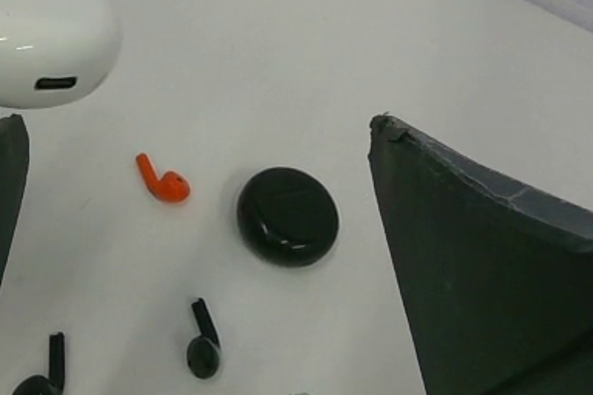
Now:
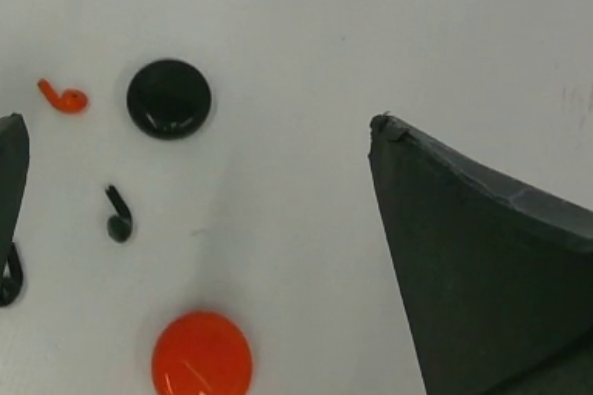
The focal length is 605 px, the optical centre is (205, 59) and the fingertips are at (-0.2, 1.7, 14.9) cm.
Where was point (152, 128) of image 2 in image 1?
[262, 241]
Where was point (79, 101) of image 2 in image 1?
[180, 189]
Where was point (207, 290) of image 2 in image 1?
out of view
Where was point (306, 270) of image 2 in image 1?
out of view
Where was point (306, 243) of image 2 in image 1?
out of view
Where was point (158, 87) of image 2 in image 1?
[275, 196]
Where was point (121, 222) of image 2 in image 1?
[205, 349]
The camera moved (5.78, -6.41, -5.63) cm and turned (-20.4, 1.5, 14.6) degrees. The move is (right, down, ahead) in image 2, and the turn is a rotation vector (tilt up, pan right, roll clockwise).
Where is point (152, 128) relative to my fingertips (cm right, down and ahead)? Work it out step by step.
Same point in image 1: (262, 241)
Lens distortion: small
Without the rotation = (262, 241) rotated by (20.4, -1.5, -14.6) degrees = (260, 5)
Shift in y = 5 − 128 = -123 px
Pixels from centre = 5 − 59 = -54 px
Depth = (focal length × move down − pixels from centre × move ahead) ÷ shift = (605 × (-6.41) − (-54) × (-5.63)) ÷ (-123) = (-3878.05 − 304.02) ÷ (-123) = -4182.07 ÷ (-123) = 34.0 cm
Right of the camera = (x − centre x) × depth ÷ focal length = (152 − 205) × 34.0 ÷ 605 = -3.0 cm
Down from the camera = (y − centre y) × depth ÷ focal length = (128 − 59) × 34.0 ÷ 605 = 3.9 cm
Offset = (right, down, depth) − fingertips = (-3.0, 3.9, 34.0) − (-0.2, 1.7, 14.9) = (-2.8, 2.2, 19.1) cm
Would the fingertips close on that exact spot? no
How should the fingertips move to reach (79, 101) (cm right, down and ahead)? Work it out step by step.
Same point in image 1: (180, 189)
Lens distortion: small
Without the rotation = (180, 189) rotated by (20.4, -1.5, -14.6) degrees = (170, -23)
Shift in y = -23 − 101 = -124 px
Pixels from centre = -23 − 59 = -82 px
Depth = (focal length × move down − pixels from centre × move ahead) ÷ shift = (605 × (-6.41) − (-82) × (-5.63)) ÷ (-124) = (-3878.05 − 461.66) ÷ (-124) = -4339.71 ÷ (-124) = 35.0 cm
Right of the camera = (x − centre x) × depth ÷ focal length = (79 − 205) × 35.0 ÷ 605 = -7.3 cm
Down from the camera = (y − centre y) × depth ÷ focal length = (101 − 59) × 35.0 ÷ 605 = 2.4 cm
Offset = (right, down, depth) − fingertips = (-7.3, 2.4, 35.0) − (-0.2, 1.7, 14.9) = (-7.1, 0.7, 20.1) cm
Would the fingertips close on that exact spot? no
